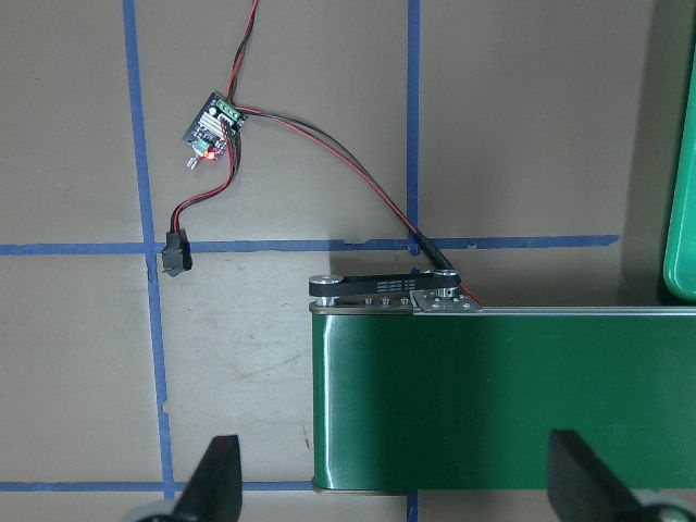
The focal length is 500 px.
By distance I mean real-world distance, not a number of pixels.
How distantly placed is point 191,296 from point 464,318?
0.808 ft

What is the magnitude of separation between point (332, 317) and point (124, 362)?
0.223 metres

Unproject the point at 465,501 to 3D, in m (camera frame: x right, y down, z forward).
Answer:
(0.114, 0.237, 0.500)

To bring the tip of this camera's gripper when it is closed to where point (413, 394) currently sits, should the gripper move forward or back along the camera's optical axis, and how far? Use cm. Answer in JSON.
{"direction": "forward", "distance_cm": 24.1}

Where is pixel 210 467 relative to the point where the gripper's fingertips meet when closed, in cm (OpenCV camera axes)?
(-4.8, -0.6, -3.4)

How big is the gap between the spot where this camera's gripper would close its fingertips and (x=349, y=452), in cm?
26.7

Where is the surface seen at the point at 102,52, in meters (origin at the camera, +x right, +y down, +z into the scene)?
(-0.211, -0.179, 0.428)

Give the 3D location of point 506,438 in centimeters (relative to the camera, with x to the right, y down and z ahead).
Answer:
(12.5, 14.2, 40.8)

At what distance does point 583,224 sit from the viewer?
453 millimetres

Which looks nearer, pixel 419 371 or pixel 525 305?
pixel 419 371

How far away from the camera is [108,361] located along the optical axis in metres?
0.476

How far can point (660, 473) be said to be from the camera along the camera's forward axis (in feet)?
1.360

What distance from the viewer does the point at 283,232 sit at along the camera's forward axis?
454 millimetres

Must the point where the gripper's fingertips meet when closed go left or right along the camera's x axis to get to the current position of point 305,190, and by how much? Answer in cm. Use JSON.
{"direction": "left", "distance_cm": 5.3}

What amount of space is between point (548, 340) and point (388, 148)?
207 mm

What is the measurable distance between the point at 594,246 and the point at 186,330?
1.251 feet

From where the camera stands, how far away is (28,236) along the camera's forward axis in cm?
45.5

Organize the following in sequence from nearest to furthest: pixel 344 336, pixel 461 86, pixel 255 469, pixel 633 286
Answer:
pixel 344 336
pixel 461 86
pixel 633 286
pixel 255 469

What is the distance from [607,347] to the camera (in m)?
0.396

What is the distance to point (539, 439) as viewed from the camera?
1.339 feet

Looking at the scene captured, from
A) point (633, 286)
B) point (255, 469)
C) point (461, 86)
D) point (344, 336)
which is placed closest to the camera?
point (344, 336)

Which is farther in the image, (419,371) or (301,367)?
(301,367)

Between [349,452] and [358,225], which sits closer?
[349,452]

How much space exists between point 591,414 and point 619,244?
156 millimetres

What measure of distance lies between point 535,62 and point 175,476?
508mm

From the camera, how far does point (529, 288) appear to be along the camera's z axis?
1.518 ft

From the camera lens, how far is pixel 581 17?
0.423 m
